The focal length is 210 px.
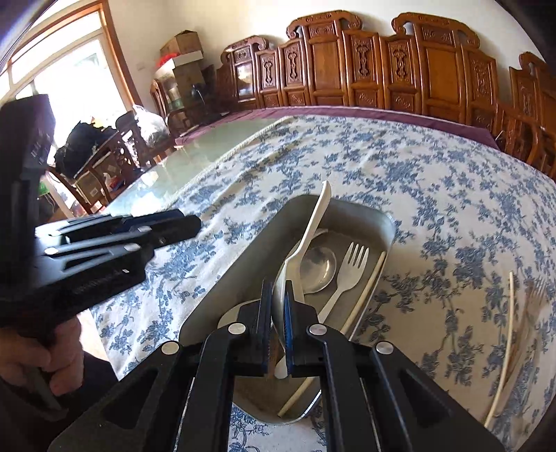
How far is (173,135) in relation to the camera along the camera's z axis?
146.5 centimetres

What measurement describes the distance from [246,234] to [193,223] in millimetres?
154

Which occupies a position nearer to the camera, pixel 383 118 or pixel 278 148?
pixel 278 148

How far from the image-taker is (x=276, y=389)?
151 mm

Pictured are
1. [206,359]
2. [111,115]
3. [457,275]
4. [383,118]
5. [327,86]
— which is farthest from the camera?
[111,115]

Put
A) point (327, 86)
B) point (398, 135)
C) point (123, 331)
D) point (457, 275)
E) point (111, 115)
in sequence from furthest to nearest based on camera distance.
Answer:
point (111, 115), point (327, 86), point (398, 135), point (123, 331), point (457, 275)

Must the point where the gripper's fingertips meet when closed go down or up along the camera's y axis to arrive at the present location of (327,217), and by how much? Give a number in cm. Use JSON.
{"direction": "up", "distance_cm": 5.7}

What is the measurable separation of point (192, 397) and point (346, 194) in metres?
0.32

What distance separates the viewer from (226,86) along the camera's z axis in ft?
5.00

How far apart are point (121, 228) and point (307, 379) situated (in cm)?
19.4

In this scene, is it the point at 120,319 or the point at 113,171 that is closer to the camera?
the point at 120,319

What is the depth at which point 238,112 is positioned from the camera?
1.55m

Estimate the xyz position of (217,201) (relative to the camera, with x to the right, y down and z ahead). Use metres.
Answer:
(-0.107, -0.061, 0.377)

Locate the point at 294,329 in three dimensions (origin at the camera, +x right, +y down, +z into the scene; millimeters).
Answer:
(7, 39, 83)

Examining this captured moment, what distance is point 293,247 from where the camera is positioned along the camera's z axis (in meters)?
0.26

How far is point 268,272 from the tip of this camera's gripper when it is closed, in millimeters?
110

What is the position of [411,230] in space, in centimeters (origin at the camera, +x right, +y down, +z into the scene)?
(17.1, -0.6, 23.3)

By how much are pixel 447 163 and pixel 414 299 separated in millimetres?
324

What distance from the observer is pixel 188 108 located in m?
1.46

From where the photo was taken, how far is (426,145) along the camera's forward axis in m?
0.37

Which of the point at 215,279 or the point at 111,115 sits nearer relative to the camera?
the point at 215,279

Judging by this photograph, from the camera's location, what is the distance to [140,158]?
123.4 cm

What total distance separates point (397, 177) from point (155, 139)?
1.83 metres

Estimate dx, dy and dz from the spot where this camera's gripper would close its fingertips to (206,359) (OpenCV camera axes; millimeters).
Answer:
(-25, 6, -68)

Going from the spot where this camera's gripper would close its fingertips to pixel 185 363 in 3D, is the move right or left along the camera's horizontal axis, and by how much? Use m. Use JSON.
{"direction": "left", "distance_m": 0.036}

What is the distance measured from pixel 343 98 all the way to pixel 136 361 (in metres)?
1.44

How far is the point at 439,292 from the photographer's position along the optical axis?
0.17 metres
